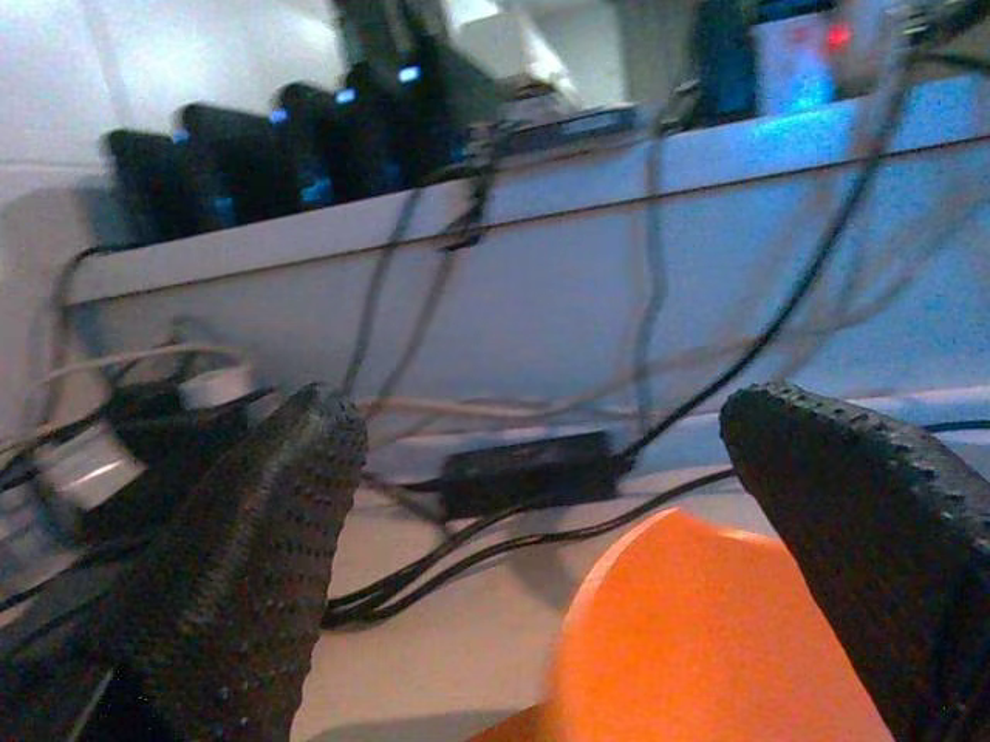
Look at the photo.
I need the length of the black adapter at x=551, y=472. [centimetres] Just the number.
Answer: 13.4
